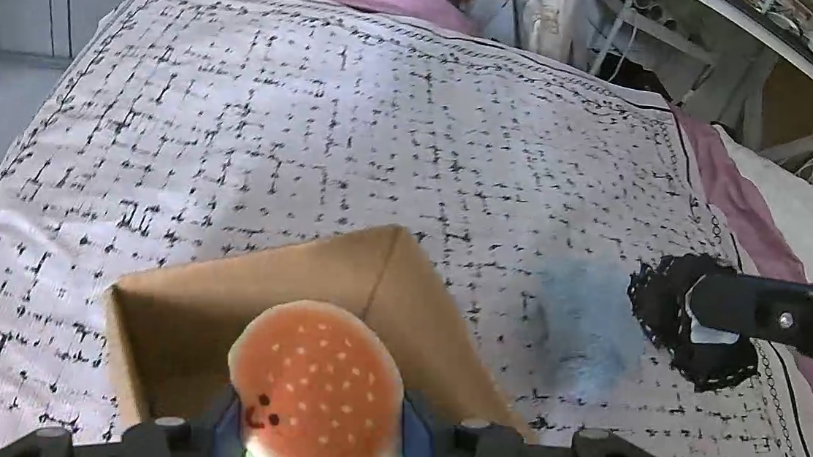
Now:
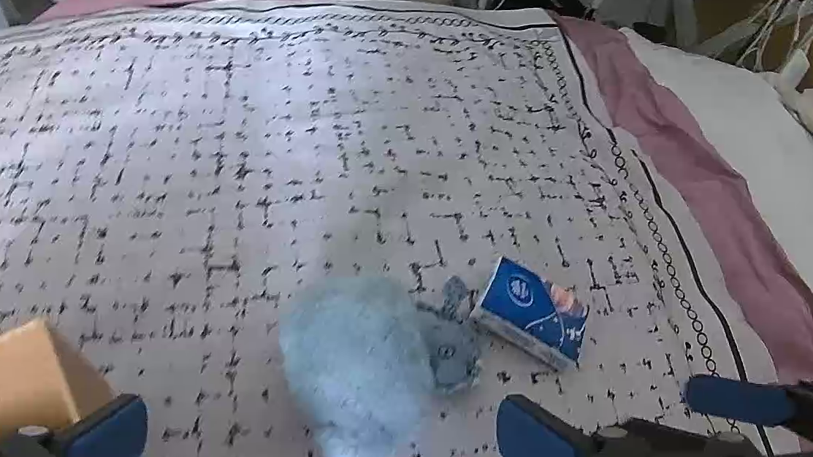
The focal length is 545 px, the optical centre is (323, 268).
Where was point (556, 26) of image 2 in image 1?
[671, 112]
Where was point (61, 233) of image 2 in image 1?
[302, 175]
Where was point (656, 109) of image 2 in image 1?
[741, 196]
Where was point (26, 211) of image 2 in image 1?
[261, 148]
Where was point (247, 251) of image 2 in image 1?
[475, 229]
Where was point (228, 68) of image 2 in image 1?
[428, 78]
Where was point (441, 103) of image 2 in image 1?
[597, 153]
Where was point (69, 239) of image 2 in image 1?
[310, 182]
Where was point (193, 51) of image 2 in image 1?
[395, 55]
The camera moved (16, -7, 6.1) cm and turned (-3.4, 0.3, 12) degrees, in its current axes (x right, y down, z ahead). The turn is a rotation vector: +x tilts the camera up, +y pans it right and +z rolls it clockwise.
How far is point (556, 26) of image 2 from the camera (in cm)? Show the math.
In image 1: (671, 112)
Lens distortion: too large to triangulate
Depth ≈ 60.0 cm
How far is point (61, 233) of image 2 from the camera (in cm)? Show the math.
In image 1: (302, 175)
Lens distortion: too large to triangulate
Depth ≈ 37.4 cm
